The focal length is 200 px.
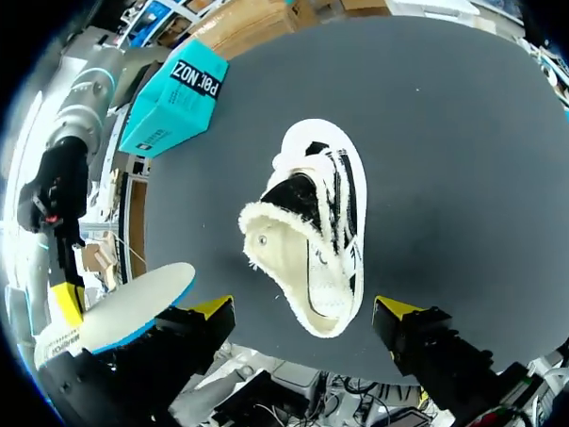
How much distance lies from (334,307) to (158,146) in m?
0.593

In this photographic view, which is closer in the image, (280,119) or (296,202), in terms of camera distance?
(296,202)

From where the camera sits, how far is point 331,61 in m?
0.269

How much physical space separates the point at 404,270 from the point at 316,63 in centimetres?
36.5

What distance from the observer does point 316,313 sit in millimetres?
214

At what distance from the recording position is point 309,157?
187 mm

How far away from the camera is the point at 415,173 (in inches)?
7.74

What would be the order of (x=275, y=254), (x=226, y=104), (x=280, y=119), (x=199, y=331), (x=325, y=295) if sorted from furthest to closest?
(x=226, y=104) > (x=280, y=119) > (x=325, y=295) > (x=275, y=254) > (x=199, y=331)

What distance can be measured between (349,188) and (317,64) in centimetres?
26.1

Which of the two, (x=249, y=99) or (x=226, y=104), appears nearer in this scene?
(x=249, y=99)

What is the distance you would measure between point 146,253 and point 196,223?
34.4 centimetres

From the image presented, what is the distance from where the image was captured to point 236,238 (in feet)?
1.059

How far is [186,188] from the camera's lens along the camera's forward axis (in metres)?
0.420

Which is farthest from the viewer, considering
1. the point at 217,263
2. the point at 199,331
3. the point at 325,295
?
the point at 217,263

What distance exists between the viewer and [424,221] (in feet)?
0.616

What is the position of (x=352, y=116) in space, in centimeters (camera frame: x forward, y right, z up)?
(24.3, 9.3, 13.8)

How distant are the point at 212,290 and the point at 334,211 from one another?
11.83 inches

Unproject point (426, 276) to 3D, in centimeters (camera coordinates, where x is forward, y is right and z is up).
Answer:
(17.9, 16.4, -7.3)

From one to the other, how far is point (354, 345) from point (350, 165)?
232mm

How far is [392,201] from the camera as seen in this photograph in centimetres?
21.0

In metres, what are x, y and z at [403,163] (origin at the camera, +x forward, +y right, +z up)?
(0.205, 0.144, 0.063)

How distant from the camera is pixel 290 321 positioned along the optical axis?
0.262 m

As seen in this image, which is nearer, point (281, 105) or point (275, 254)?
point (275, 254)
